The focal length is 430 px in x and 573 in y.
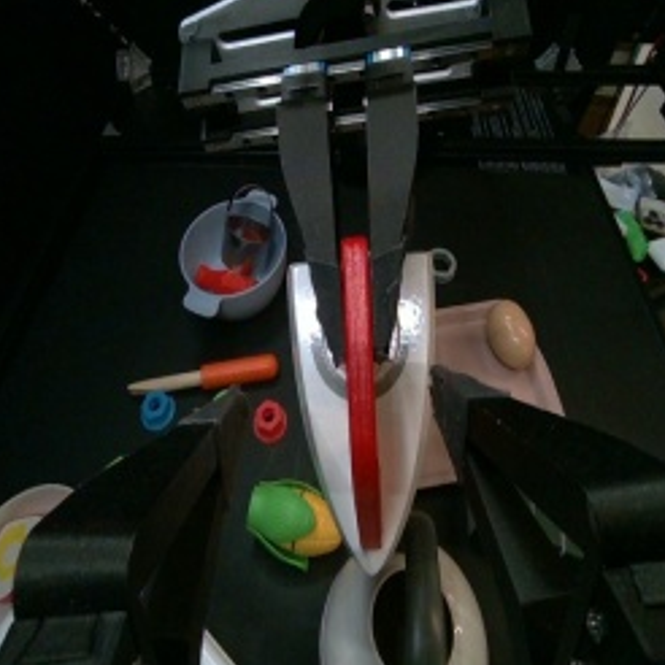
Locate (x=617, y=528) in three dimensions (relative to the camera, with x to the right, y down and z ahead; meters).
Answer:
(0.049, 0.025, 0.072)

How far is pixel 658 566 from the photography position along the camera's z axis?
0.238 ft

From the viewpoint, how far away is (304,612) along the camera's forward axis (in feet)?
0.916

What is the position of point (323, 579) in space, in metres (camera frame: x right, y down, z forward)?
(-0.006, 0.126, 0.287)

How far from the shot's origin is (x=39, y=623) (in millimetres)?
68

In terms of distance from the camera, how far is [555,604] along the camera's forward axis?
0.332 feet

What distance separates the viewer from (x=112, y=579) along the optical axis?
68mm

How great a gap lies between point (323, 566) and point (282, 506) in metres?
0.046

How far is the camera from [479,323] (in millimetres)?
407

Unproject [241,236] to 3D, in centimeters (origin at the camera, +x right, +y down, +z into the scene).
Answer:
(-9.1, -7.2, 42.4)

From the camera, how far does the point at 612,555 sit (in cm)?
7.2

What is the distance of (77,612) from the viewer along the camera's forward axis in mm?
68

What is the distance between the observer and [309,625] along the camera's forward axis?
275mm
